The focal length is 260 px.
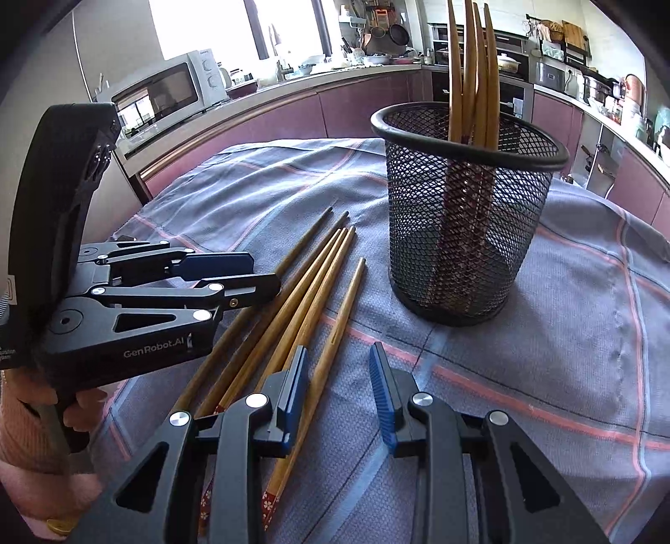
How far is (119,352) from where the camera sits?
6.2 centimetres

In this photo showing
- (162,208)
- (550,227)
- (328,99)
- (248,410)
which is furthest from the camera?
(328,99)

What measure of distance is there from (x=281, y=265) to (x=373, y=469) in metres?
0.137

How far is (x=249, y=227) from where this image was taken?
21.1 centimetres

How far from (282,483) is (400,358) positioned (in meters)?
0.084

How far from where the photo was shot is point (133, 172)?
1.334 ft

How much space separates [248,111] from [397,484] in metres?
0.841

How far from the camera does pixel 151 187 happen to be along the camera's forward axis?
0.463 m

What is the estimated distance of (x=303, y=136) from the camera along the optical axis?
813 mm

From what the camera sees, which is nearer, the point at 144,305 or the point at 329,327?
the point at 144,305

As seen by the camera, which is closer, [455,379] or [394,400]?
[394,400]

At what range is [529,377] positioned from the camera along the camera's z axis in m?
0.098

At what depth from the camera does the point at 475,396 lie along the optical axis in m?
0.101

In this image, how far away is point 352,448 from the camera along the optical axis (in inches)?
3.87

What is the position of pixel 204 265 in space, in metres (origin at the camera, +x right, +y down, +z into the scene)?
(-0.087, -0.016, 0.152)

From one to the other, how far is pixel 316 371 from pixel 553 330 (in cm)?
13.9

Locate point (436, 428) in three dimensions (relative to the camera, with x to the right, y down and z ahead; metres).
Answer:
(0.030, 0.041, 0.065)
